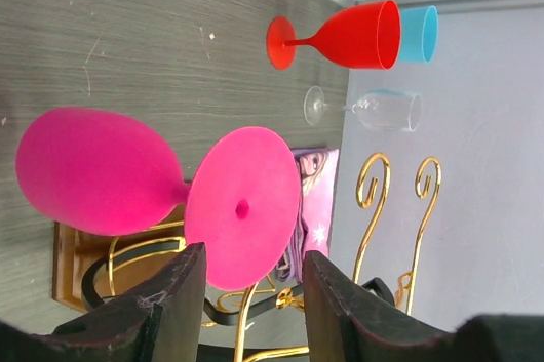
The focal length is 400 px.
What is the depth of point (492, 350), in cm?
3.5
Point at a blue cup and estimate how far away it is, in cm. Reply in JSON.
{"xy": [417, 45], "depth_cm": 61.6}
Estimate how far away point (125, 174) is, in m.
0.22
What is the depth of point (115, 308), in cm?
8.5
